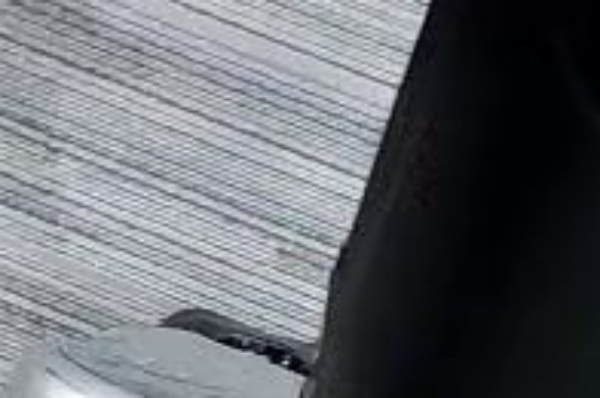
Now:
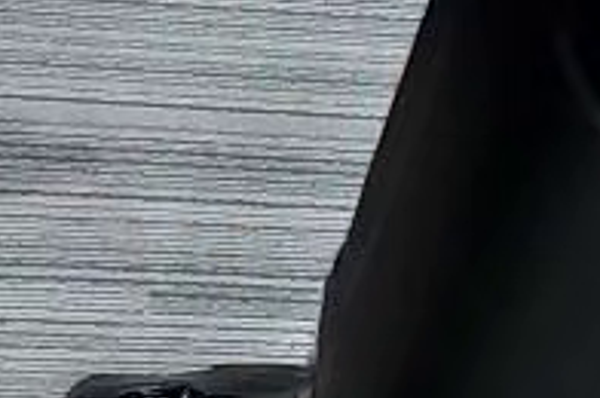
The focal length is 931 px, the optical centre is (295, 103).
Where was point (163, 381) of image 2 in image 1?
[266, 336]
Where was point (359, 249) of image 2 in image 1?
on the gripper
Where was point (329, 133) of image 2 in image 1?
hidden
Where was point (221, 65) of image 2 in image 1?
hidden
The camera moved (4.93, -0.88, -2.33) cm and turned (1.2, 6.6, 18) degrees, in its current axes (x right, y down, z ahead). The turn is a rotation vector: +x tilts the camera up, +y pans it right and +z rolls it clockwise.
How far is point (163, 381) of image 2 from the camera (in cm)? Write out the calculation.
Same point in image 1: (266, 336)
Lens distortion: small
With the camera's turn undone = (266, 336) rotated by (-1.2, -6.6, -18) degrees = (237, 372)
Parallax in x = 237 − 163 = 74 px
Pixels from centre = 237 − 295 = -58 px
Depth = (focal length × move right − pixels from centre × move ahead) ÷ parallax = (931 × 4.93 − (-58) × (-2.33)) ÷ 74 = (4589.83 − 135.14) ÷ 74 = 4454.69 ÷ 74 = 60.2 cm
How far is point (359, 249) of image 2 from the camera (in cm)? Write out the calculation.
Same point in image 1: it moves with the camera, so can't triangulate
Estimated depth ≈ 7.3 cm
